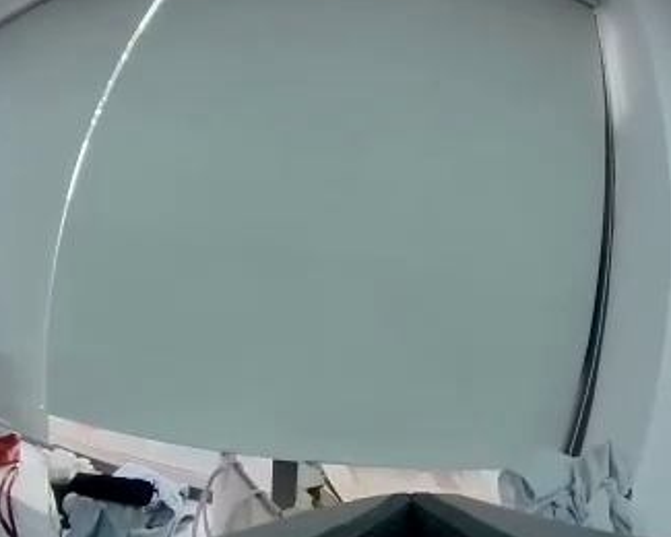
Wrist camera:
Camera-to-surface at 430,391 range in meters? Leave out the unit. 0.762
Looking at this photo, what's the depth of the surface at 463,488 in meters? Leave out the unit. 0.866
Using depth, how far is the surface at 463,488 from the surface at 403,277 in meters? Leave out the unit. 0.807
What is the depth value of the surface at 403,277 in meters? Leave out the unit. 0.810
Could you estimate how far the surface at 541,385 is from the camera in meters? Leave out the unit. 0.748
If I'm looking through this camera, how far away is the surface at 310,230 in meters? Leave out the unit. 0.841
